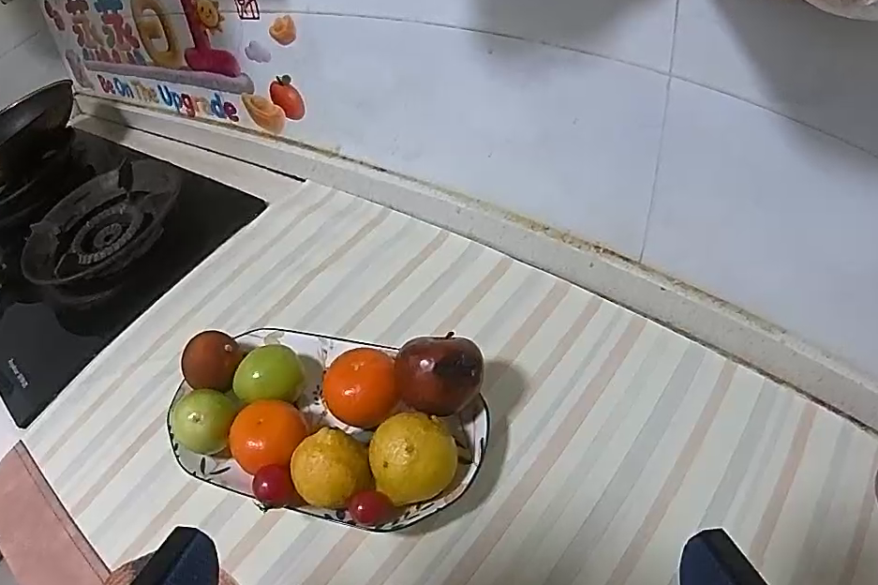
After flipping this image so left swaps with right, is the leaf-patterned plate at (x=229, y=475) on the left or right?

right

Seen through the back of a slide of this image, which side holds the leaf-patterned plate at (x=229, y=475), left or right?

right

